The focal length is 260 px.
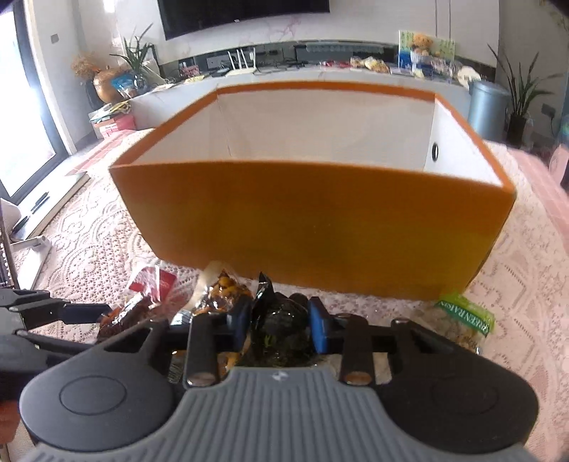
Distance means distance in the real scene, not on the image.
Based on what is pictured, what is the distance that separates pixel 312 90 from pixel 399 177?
221 mm

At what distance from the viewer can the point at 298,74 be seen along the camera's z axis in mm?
1364

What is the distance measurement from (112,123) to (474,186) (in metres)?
2.273

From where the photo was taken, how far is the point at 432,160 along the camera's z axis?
28.0cm

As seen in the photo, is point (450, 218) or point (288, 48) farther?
point (288, 48)

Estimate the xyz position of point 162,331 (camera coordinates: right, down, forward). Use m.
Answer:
(-0.040, 0.031, 0.079)

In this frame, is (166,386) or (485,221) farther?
(485,221)

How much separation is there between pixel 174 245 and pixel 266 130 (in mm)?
208

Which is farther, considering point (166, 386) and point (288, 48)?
point (288, 48)

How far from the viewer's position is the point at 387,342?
0.080 m

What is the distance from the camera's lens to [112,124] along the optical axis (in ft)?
5.392

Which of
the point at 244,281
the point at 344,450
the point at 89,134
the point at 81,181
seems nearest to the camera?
the point at 344,450

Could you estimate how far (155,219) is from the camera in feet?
0.671

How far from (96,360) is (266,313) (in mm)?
84

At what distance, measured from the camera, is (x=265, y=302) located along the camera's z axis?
12.9 cm

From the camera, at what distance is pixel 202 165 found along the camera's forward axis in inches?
5.97

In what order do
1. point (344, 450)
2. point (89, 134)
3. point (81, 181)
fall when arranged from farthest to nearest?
point (89, 134), point (81, 181), point (344, 450)

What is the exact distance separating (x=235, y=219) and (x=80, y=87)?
111.98 inches

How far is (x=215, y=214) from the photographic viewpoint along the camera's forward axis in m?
0.180

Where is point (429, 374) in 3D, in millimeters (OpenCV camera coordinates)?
(38, 35, 54)

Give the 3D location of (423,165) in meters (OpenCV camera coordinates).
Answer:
(0.190, -0.099, 0.313)

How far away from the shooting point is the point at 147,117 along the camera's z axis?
1.761m

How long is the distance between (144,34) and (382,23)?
1.762m
